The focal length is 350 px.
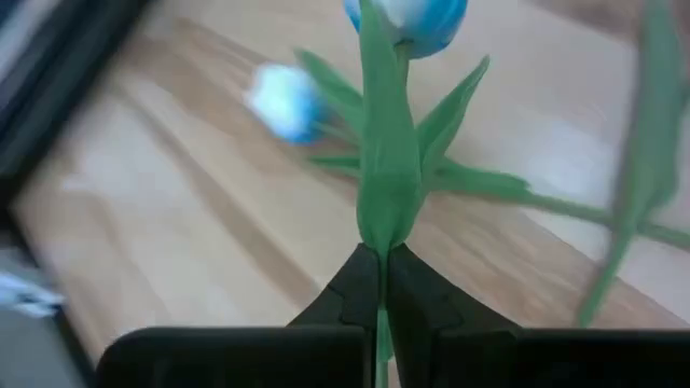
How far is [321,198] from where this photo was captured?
19.2 cm

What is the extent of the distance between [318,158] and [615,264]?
14.5 cm

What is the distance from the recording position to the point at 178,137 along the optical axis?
0.24 metres

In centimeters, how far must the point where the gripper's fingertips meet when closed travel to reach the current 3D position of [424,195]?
7.1

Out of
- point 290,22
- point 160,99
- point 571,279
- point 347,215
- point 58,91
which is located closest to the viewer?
point 571,279

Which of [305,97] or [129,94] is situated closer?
[305,97]

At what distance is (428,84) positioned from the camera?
0.18 metres

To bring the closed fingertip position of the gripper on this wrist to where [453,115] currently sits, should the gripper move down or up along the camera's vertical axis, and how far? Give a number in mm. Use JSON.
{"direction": "up", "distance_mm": 57}

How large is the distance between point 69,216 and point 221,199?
0.479ft

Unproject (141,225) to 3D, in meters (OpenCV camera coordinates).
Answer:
(-0.139, 0.021, 0.237)

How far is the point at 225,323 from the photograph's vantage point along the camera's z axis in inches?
7.77

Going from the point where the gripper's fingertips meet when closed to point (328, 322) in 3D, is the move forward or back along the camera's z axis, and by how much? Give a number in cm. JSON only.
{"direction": "back", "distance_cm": 4.9}

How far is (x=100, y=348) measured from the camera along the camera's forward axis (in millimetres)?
228

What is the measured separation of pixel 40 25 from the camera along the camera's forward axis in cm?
29.2

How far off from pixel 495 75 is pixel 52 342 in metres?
0.34

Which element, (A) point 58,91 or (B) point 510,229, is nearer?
(B) point 510,229

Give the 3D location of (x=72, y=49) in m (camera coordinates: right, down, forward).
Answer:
(-0.225, -0.121, 0.286)

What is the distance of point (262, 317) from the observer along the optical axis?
0.19 metres

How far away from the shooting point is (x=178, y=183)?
23.3 centimetres

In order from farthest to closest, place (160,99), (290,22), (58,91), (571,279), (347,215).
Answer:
(58,91), (160,99), (290,22), (347,215), (571,279)

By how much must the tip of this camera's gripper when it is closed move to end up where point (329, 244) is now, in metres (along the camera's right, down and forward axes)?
(-0.019, 0.007, 0.076)

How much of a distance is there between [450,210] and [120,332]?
22.0 centimetres

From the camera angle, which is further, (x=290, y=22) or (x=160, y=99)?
(x=160, y=99)

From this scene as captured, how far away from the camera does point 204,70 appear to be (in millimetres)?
245

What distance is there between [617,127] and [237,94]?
0.680 ft

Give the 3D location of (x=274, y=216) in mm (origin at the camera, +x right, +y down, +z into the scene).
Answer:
(-41, 12, 200)

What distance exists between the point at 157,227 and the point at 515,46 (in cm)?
23.6
